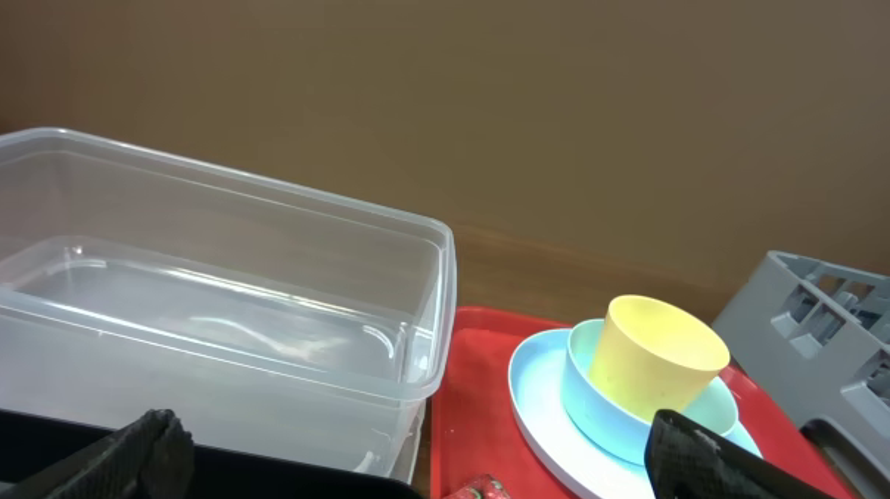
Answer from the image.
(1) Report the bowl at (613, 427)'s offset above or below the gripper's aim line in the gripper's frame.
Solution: down: 162 mm
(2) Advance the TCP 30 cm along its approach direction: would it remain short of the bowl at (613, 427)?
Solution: no
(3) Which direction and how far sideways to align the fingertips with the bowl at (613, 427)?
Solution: right: 128 mm
